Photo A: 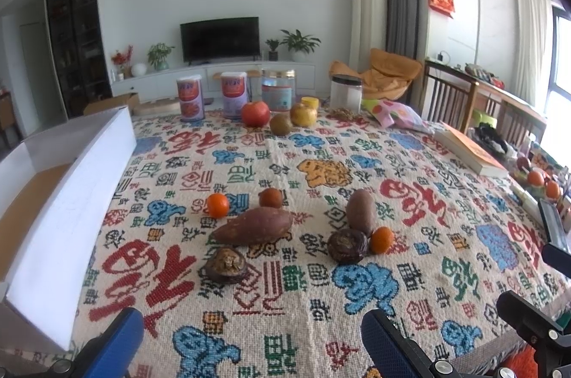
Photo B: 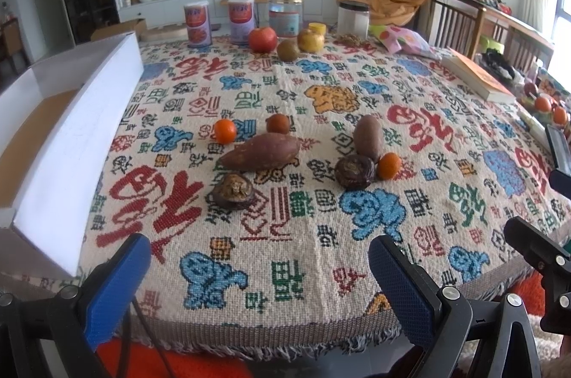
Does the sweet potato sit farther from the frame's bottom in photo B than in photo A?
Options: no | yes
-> yes
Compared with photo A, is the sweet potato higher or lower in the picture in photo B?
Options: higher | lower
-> higher
